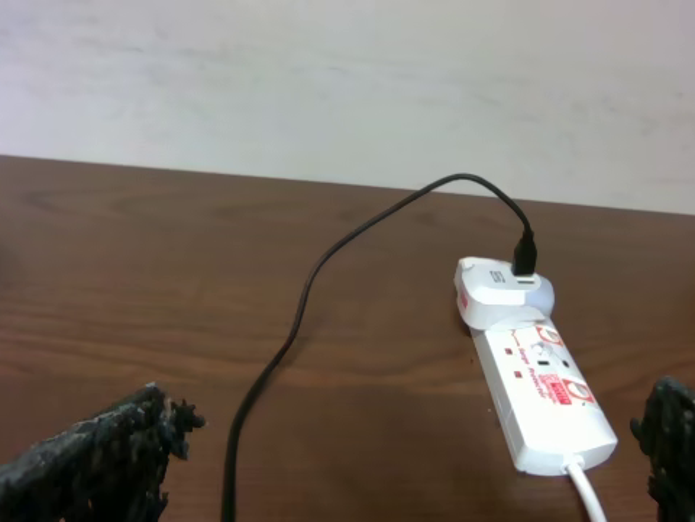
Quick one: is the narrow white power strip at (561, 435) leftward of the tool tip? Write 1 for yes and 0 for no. 0
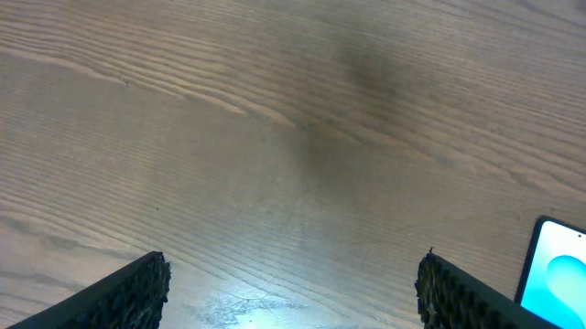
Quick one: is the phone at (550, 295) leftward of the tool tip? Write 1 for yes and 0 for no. 0
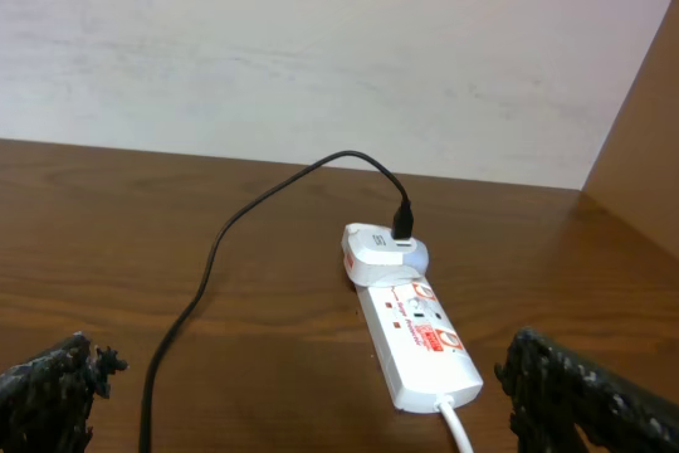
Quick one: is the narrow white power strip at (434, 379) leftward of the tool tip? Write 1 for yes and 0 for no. 0
